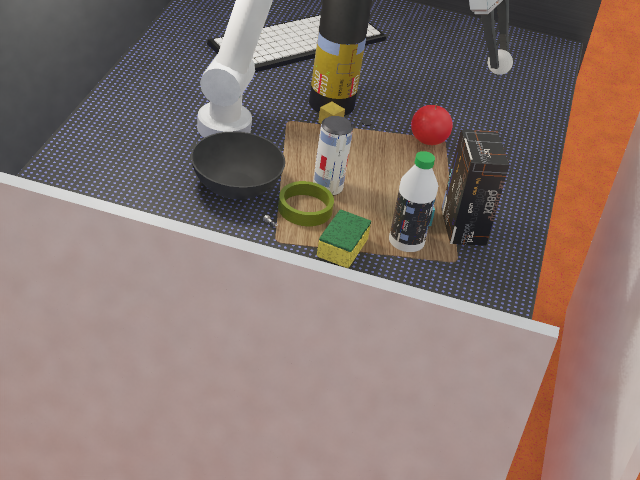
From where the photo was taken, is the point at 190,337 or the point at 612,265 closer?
the point at 190,337

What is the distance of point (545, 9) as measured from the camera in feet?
7.723

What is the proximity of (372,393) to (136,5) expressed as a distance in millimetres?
1029

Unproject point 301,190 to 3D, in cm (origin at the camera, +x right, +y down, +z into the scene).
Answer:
(-3.1, -8.4, 182.3)

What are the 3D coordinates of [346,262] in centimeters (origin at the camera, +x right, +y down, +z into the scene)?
(4.2, 3.5, 169.0)

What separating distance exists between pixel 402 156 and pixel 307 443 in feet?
2.043

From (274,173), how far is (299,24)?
54.4cm

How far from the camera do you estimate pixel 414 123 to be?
1.963 meters

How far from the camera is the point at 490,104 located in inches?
83.89

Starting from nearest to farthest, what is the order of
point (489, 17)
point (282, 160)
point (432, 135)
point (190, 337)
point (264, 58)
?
1. point (190, 337)
2. point (489, 17)
3. point (282, 160)
4. point (432, 135)
5. point (264, 58)

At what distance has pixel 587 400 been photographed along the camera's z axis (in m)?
2.039

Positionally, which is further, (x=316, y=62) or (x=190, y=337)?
(x=316, y=62)

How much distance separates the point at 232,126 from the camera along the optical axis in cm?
190.3

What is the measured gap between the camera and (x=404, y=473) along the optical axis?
1533 mm

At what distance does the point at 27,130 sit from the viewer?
5.826 feet

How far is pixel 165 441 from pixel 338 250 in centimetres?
39.5

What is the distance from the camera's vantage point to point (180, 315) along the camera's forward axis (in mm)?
1464
